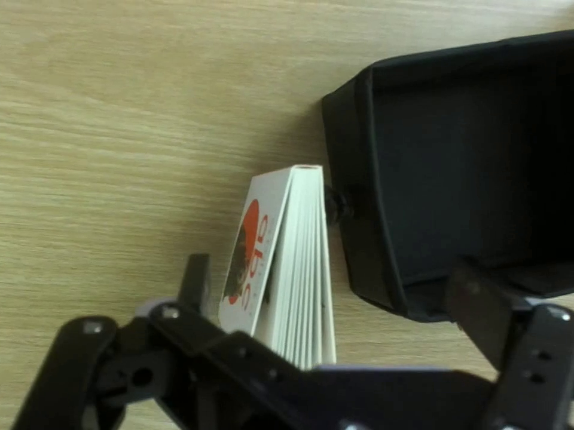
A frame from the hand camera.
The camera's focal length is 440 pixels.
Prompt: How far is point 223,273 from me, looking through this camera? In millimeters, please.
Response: ~277 mm

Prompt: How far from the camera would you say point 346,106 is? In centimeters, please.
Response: ~24.3 cm

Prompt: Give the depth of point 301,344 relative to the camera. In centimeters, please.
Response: ~18.1 cm

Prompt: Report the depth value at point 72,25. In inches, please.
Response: ~9.9 in

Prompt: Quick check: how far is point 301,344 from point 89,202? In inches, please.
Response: ~6.2 in

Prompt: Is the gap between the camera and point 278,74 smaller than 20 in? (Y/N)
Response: Y

